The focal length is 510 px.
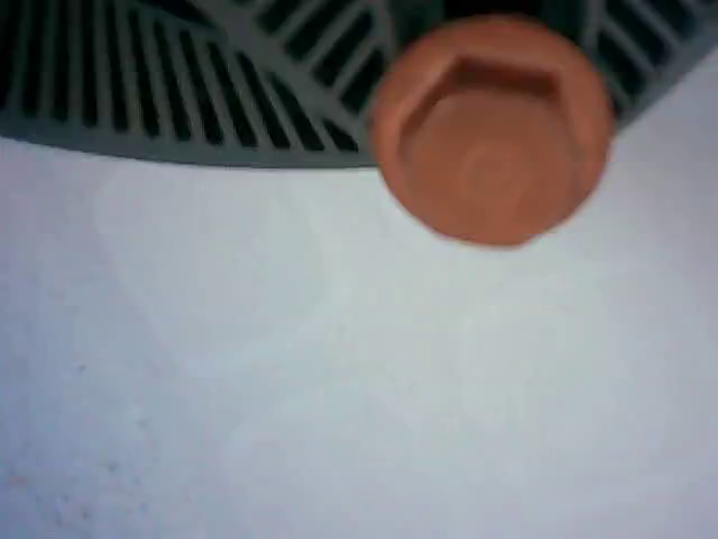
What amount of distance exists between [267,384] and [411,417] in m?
0.065

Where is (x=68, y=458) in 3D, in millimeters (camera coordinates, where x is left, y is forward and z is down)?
(113, 199, 74)

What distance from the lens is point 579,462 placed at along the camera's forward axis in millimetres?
232

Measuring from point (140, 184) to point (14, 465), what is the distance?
12.5cm

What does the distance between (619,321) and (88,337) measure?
0.807ft

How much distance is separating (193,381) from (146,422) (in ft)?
0.078

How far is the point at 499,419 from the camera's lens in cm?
23.1

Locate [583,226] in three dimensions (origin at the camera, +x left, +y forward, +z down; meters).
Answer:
(-0.117, 0.263, -0.023)

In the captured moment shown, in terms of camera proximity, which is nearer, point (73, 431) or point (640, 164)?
point (73, 431)

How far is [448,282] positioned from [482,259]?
2.2cm

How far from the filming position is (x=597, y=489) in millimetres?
230

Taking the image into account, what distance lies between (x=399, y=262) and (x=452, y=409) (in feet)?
0.235

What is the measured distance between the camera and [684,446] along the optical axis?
0.796 ft

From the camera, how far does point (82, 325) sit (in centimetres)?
21.3

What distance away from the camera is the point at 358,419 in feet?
0.726

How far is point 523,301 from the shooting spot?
0.812 ft

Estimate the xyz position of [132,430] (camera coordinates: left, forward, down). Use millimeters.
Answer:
(91, 205, 65)

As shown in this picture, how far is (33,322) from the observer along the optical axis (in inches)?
8.25

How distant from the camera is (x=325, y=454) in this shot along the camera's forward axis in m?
0.215
